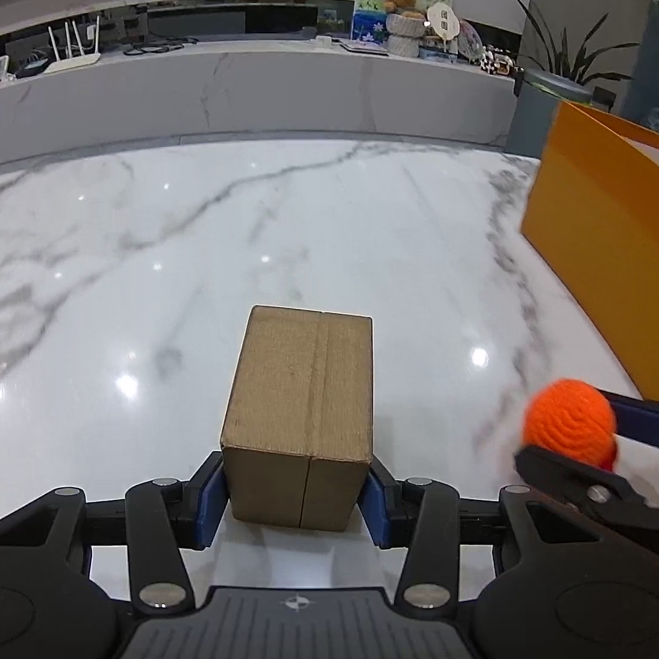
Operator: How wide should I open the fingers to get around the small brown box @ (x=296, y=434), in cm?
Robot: My estimate is 4.0cm.
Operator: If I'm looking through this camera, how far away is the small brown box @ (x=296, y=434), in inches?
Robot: The small brown box @ (x=296, y=434) sits about 4.6in away.
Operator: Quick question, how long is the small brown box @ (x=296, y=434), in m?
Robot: About 0.074m.
